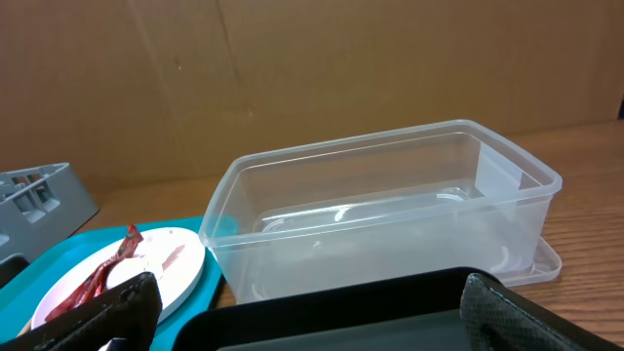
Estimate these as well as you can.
[request] Depth of the surface at <72, 92> from the viewer? Reply in plain English.
[reply] About 59.6 cm from the camera.
[request] Not the pixel distance, the real one: how far is the surface at <72, 92> from the surface at <517, 147>? Reply in plain English.
[reply] roughly 72.8 cm
[request] Would you say the surface at <501, 260> or the surface at <492, 150> is farther from the camera? Reply in plain English.
[reply] Looks like the surface at <492, 150>.
